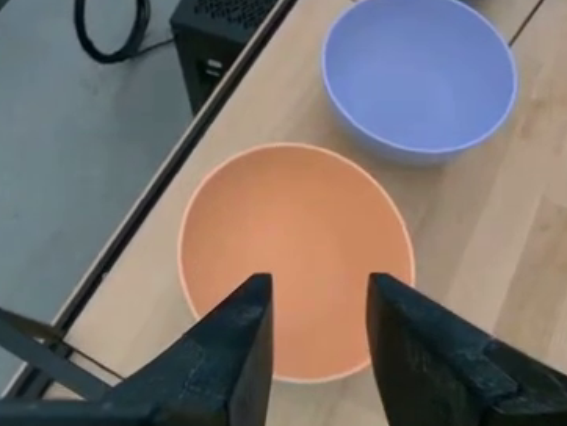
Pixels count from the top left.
Moving forward 0.6 meters along where it's aimed, does the hand stay short of the orange bowl near (298, 256)?
A) No
B) Yes
A
